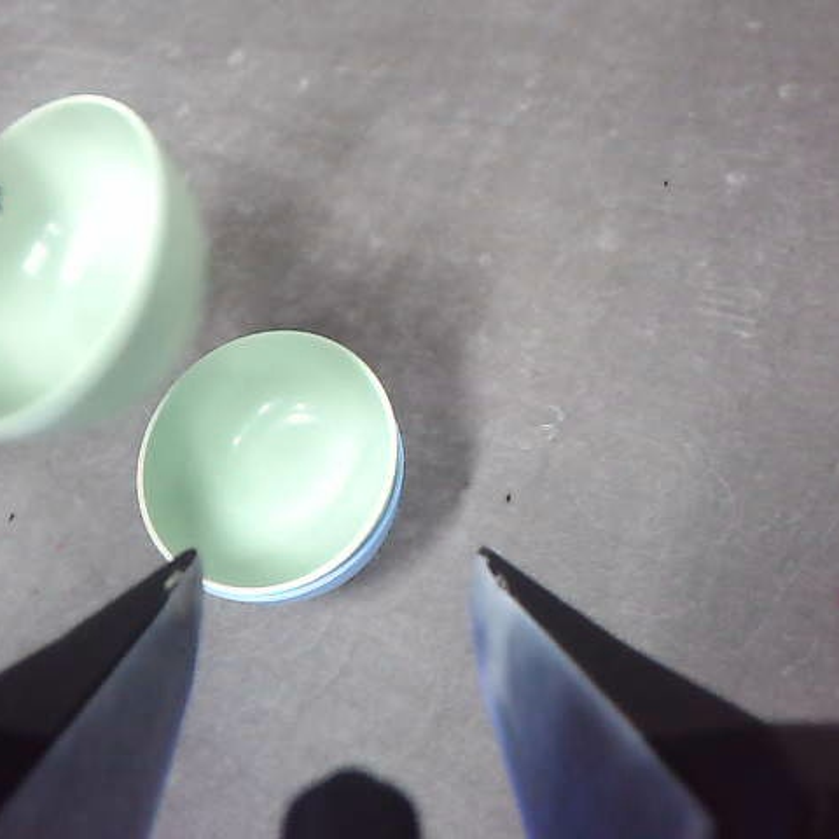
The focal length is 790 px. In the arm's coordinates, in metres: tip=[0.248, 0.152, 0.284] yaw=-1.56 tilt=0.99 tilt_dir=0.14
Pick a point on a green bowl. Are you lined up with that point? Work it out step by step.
Green bowl: pixel (55, 306)
Going straight down, the gripper lands at: (450, 816)
Offset right in the image ≈ -0.180 m
Offset up in the image ≈ 0.225 m
Image right, in the arm's axes = (cos(yaw), sin(yaw)) = (cos(-1.56), sin(-1.56)) = (0.011, -1.000)
Image up, in the arm's axes = (-sin(yaw), cos(yaw)) = (1.000, 0.011)
Move = offset right × image right + offset up × image up = -0.180 × (0.011, -1.000) + 0.225 × (1.000, 0.011) = (0.223, 0.182) m
Target = tip + move = (0.248, 0.152) + (0.223, 0.182) = (0.471, 0.334) m
Distance to move = √(0.223² + 0.182²) = 0.288 m
Lined up (within 0.02 m)? 0.288 ≥ 0.02, so no
